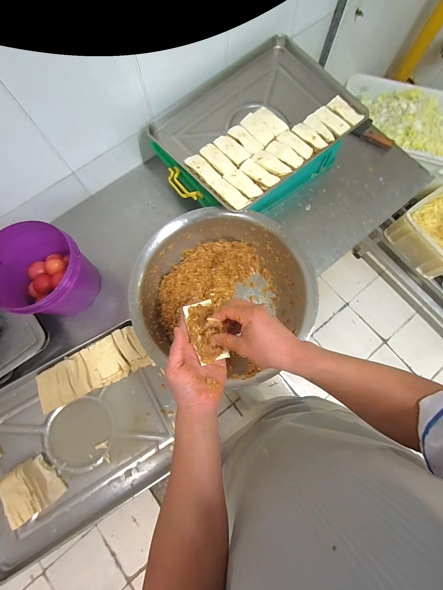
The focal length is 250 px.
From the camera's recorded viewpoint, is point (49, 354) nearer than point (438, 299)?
Yes

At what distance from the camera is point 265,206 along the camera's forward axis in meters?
0.830

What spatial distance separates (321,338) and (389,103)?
131.7 cm

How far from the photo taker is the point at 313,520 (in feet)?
0.845

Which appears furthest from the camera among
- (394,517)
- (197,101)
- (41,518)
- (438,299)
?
(438,299)

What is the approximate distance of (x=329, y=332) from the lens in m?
1.505

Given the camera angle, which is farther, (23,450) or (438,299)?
(438,299)

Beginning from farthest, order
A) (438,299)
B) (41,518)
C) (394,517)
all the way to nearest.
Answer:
(438,299) > (41,518) > (394,517)

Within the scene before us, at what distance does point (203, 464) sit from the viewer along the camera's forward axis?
1.222 feet

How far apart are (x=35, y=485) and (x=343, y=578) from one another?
0.749 metres

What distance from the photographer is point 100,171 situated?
0.805 meters

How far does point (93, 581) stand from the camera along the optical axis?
1237 mm

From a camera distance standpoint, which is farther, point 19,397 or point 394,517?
point 19,397

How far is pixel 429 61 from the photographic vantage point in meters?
1.432

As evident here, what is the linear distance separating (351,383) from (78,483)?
0.743 meters

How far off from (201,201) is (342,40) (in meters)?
1.034

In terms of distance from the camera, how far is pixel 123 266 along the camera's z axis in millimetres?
845

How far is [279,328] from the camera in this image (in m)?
0.382

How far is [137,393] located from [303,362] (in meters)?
0.531

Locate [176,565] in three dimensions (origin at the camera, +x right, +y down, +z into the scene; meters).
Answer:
(-0.054, 0.326, 0.302)

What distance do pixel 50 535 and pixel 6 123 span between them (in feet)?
3.276

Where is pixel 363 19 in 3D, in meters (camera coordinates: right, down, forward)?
(0.593, -1.153, 1.049)

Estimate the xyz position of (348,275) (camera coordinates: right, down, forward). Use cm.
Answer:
(83.3, -12.9, 164.6)
